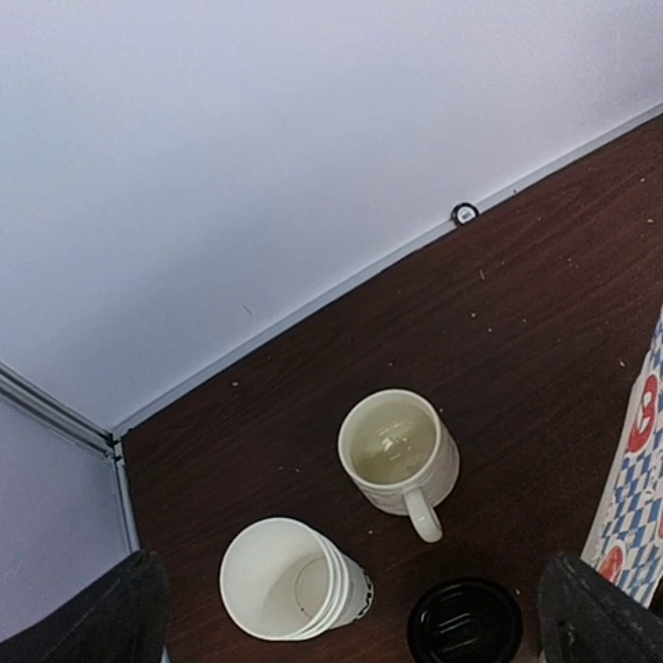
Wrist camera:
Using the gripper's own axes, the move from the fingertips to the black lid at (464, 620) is 3.5 inches to the right, 9.6 inches down and 5.4 inches forward.
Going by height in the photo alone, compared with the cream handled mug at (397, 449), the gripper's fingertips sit lower.
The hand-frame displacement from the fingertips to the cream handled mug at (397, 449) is 1.7 inches to the right, 7.7 inches down and 12.2 inches forward.
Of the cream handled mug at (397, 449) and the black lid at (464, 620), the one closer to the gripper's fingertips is the black lid.
